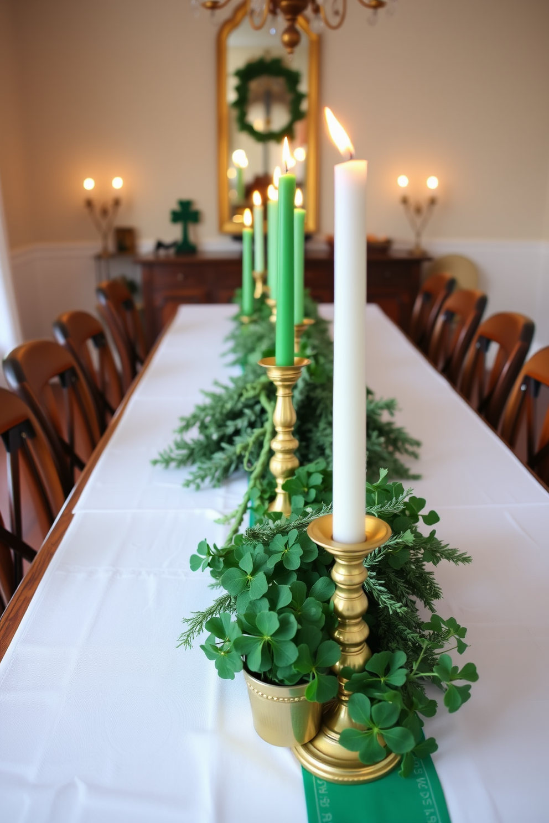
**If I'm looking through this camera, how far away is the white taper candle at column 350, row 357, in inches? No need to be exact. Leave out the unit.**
27

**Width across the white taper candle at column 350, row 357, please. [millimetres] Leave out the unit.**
20

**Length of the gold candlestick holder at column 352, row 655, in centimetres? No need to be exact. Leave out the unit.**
20

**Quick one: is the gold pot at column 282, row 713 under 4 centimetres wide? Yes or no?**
no

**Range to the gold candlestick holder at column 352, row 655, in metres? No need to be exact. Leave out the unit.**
0.75

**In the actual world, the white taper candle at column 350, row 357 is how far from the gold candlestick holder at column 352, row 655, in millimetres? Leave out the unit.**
229

